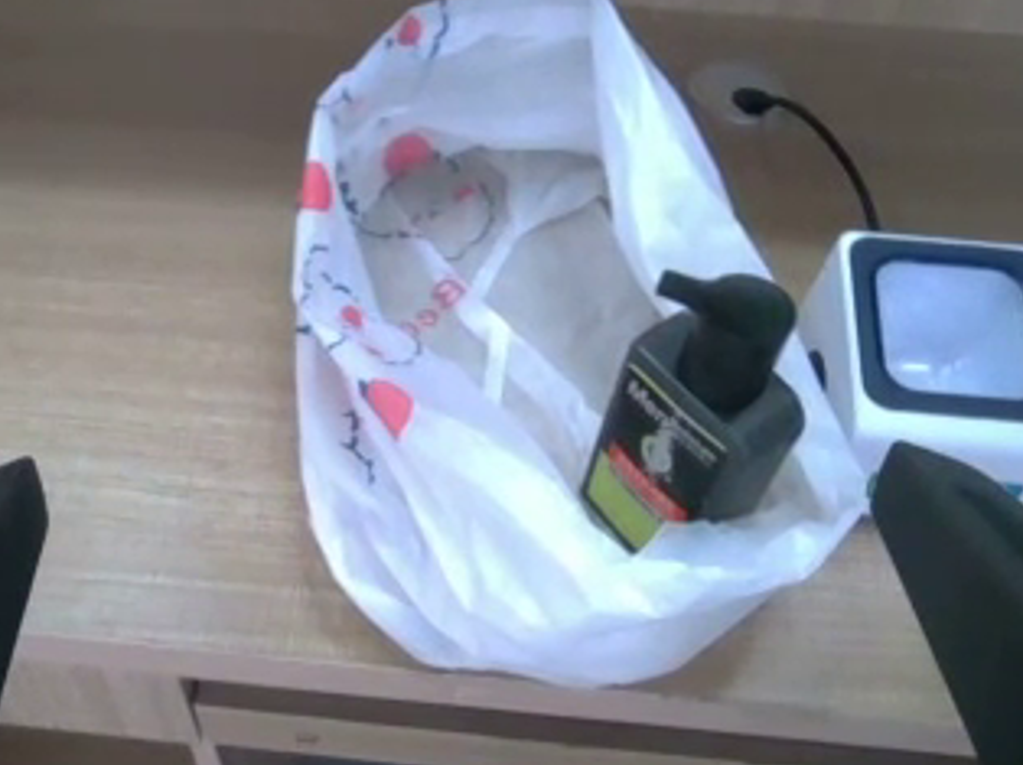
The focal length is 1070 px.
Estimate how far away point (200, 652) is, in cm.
42.1
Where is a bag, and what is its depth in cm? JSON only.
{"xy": [509, 193], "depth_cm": 55.4}
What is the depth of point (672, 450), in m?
0.390
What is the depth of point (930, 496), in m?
0.117
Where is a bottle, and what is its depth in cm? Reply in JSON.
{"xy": [705, 415], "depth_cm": 36.9}
